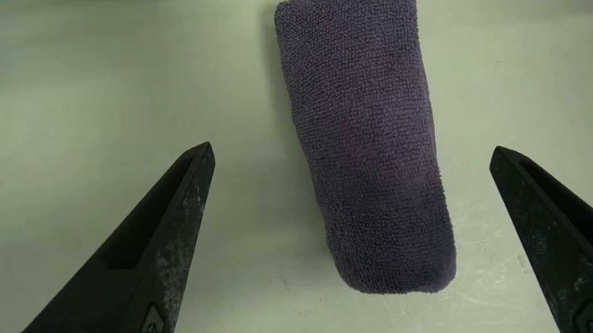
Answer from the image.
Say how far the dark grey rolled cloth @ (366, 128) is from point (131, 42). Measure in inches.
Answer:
around 5 inches
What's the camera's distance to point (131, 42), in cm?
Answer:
around 18 centimeters
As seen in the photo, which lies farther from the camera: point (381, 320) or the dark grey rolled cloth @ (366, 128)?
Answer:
point (381, 320)
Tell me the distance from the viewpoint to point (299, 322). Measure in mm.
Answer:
around 175 millimeters
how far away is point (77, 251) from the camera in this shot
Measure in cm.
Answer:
around 18 centimeters
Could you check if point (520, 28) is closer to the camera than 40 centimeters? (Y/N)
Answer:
Y
